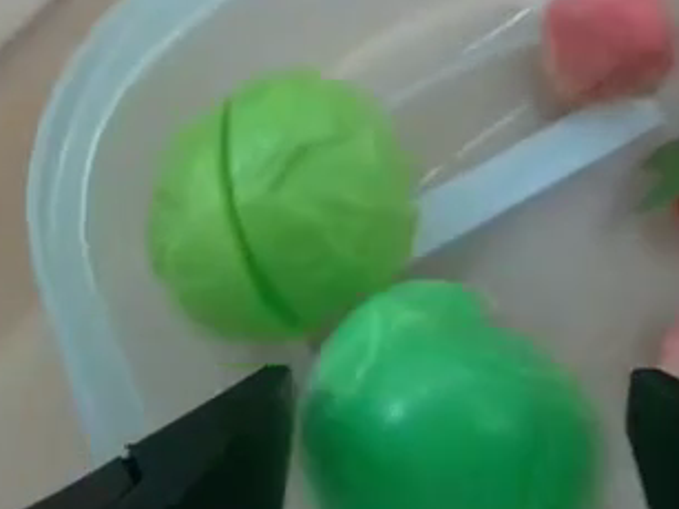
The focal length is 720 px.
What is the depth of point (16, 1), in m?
0.161
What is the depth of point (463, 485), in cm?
8.6
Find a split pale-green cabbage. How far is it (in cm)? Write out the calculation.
Position in the image: (281, 202)
Edges: (169, 293), (390, 131)
Span in pixels = √((390 − 169)² + (293 − 131)²) = 274 px
Real span ≈ 5.0 cm
Distance from the camera = focal length × real span ÷ span in pixels = 720 × 5.0 ÷ 274 = 13.1 cm
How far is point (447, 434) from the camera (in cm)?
8.6
